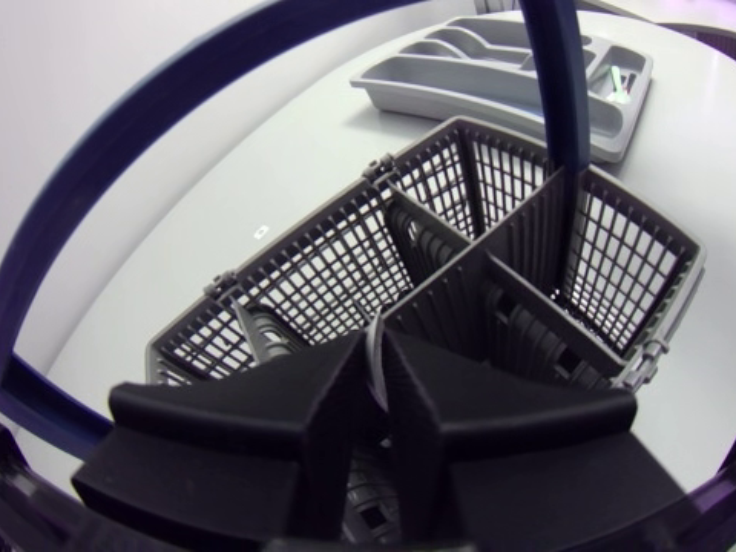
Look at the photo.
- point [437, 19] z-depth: 0.843 m.
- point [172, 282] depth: 0.392 m.
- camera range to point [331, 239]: 0.180 m.
